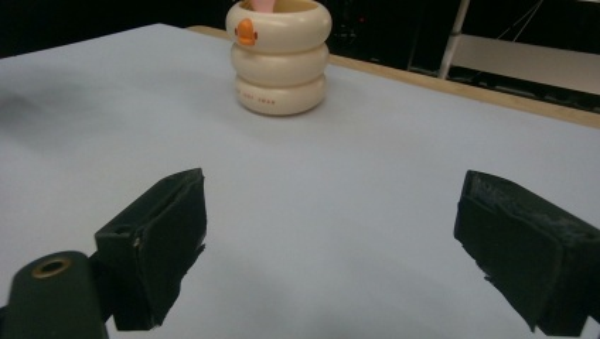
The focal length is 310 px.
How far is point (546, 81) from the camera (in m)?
1.38
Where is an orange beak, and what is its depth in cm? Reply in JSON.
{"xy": [246, 34], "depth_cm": 26.9}
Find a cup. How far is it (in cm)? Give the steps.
Pixel: (280, 52)
Edges: (231, 57), (327, 57)
Size in pixels = 327 - 231 = 96 px
Physical size ≈ 9.5 cm
Depth = focal length * physical size / size in pixels = 310 * 9.5 / 96 = 30.7 cm
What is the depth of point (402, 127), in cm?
31.2
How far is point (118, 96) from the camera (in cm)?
35.6
